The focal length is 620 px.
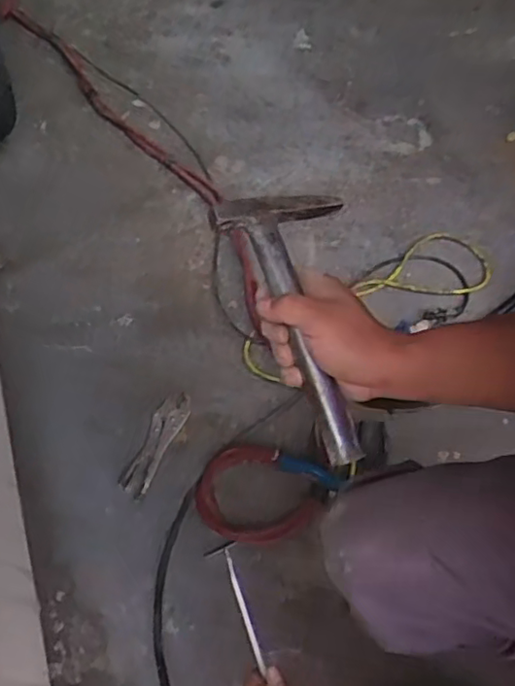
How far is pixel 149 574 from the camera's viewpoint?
3.243ft

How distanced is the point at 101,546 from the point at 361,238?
0.83 metres

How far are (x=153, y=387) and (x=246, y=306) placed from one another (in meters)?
0.26

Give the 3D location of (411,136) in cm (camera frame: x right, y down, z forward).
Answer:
(39.1, -52.4, 159.3)

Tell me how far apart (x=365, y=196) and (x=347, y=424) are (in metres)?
1.07

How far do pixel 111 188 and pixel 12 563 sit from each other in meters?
0.99

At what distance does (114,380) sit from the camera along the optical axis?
1.16 metres

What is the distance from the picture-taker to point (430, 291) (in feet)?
4.23

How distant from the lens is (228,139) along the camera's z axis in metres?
1.61

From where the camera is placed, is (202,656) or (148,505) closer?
(202,656)

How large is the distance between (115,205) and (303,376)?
3.384ft

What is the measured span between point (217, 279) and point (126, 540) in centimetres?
55.3

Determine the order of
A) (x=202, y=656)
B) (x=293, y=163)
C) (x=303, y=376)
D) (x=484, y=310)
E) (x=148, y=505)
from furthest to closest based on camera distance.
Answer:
(x=293, y=163) → (x=484, y=310) → (x=148, y=505) → (x=202, y=656) → (x=303, y=376)

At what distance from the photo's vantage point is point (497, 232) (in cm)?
137.8

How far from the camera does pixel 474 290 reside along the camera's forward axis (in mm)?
1281

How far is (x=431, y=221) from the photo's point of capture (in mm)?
1395

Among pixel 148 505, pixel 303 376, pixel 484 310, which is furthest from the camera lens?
pixel 484 310

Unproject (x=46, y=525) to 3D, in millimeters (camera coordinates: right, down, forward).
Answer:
(-337, 290, 973)

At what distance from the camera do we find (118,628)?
0.91 metres

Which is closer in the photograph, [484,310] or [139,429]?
[139,429]

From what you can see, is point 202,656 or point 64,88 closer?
point 202,656

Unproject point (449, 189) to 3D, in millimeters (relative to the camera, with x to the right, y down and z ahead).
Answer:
(446, -356, 1460)

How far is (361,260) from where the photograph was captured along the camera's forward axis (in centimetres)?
133.2
